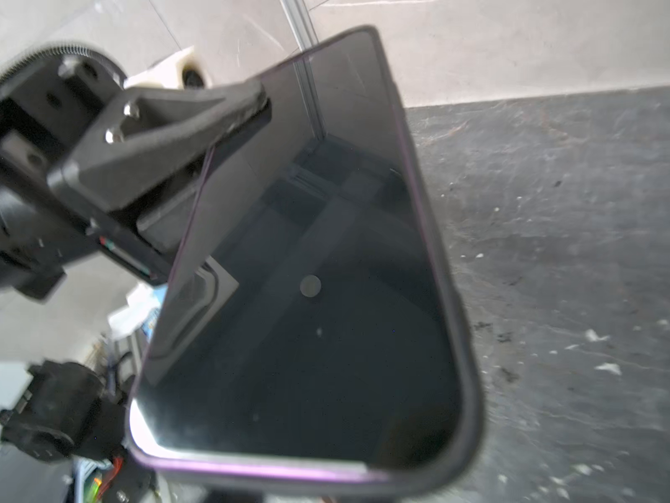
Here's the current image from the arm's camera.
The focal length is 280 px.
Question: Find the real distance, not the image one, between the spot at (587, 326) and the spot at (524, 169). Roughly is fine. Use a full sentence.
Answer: From the spot at (587, 326) to the spot at (524, 169) it is 20 centimetres.

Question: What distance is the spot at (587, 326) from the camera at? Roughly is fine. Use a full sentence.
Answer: The spot at (587, 326) appears at a camera distance of 26 centimetres.

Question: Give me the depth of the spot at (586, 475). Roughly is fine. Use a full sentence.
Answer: From the viewpoint of this photo, the spot at (586, 475) is 20 centimetres away.

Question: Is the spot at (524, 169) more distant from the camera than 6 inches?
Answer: yes

